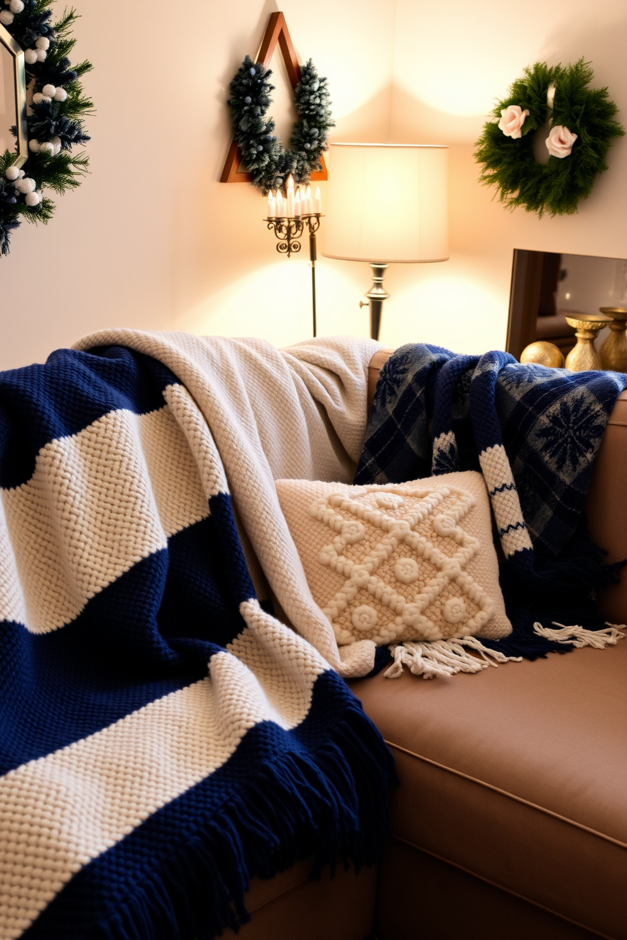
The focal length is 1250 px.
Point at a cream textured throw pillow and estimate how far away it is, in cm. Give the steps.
Pixel: (399, 558)
Edges: (286, 518), (500, 589)
Size in pixels = √((500 - 286)² + (589 - 518)²) = 225 px
True size ≈ 44.9 cm
Distance from the camera = focal length × true size / size in pixels = 1250 × 44.9 / 225 = 249.4 cm
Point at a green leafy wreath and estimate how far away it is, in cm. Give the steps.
Pixel: (262, 127)
Edges: (260, 62), (284, 188)
Size in pixels = √((284 - 260)² + (188 - 62)²) = 128 px
True size ≈ 36.7 cm
Distance from the camera = focal length × true size / size in pixels = 1250 × 36.7 / 128 = 358.4 cm
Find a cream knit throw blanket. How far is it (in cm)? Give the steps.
Pixel: (275, 445)
Edges: (238, 340), (356, 676)
Size in pixels = √((356 - 238)² + (676 - 340)²) = 356 px
True size ≈ 76.3 cm
Distance from the camera = focal length × true size / size in pixels = 1250 × 76.3 / 356 = 267.9 cm
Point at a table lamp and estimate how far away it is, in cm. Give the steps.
Pixel: (387, 210)
Edges: (371, 335), (395, 144)
Size in pixels = √((395 - 371)² + (335 - 144)²) = 193 px
True size ≈ 56.0 cm
Distance from the camera = focal length × true size / size in pixels = 1250 × 56.0 / 193 = 362.7 cm
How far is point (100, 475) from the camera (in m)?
2.356
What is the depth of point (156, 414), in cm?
250.6
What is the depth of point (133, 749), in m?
2.156
